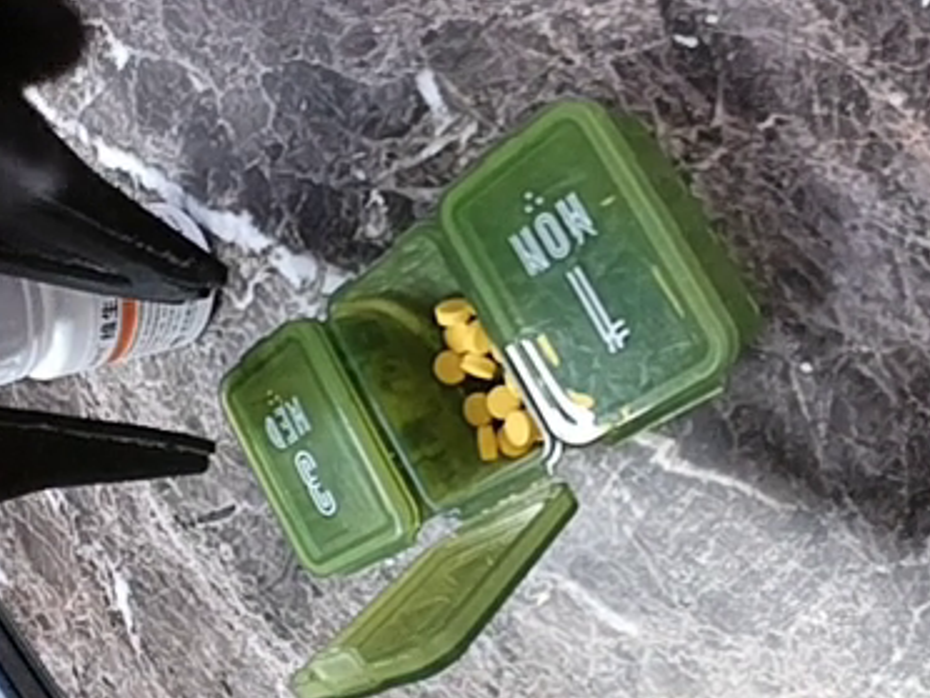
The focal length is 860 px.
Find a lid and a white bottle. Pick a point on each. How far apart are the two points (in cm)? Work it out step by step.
Lid: at (296, 414), depth ≈ 13.6 cm
White bottle: at (8, 331), depth ≈ 13.5 cm
Gap across the image ≈ 5.6 cm
Depth gap = 13.6 − 13.5 = 0.1 cm
Straight-line distance = √(gap across the image² + depth gap²) = √(5.6² + 0.1²) = 5.6 cm
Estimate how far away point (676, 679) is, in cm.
13.6
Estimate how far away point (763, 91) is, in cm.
11.5
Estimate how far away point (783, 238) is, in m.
0.117
